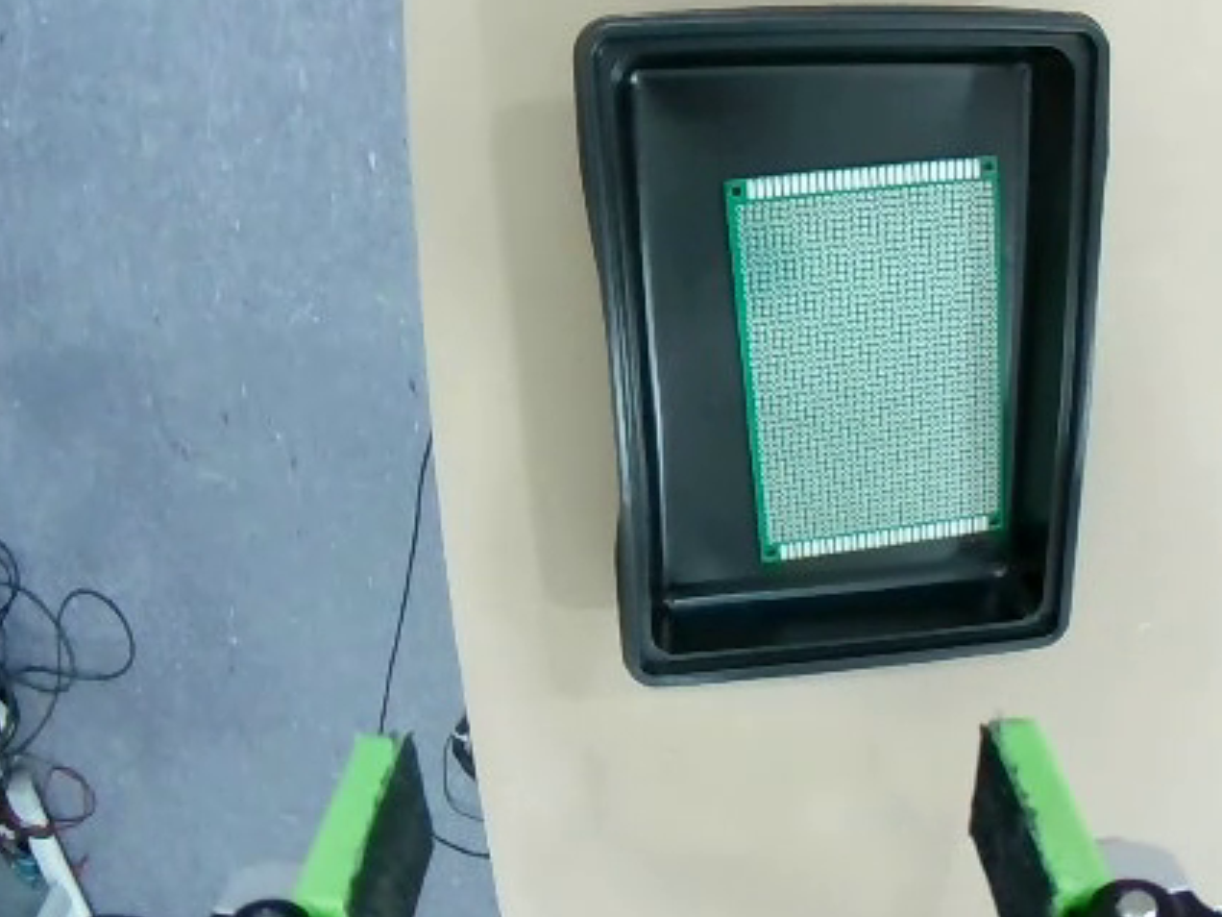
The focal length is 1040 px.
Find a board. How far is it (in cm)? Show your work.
Pixel: (868, 359)
Endpoints: (743, 371), (1002, 346)
Size in pixels = sqrt((1002 - 743)^2 + (371 - 346)^2) = 260 px
Physical size: about 7.9 cm
Distance from the camera = focal length * physical size / size in pixels = 1040 * 7.9 / 260 = 31.6 cm
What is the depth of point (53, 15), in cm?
99.0
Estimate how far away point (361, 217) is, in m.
1.12
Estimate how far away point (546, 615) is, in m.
0.33
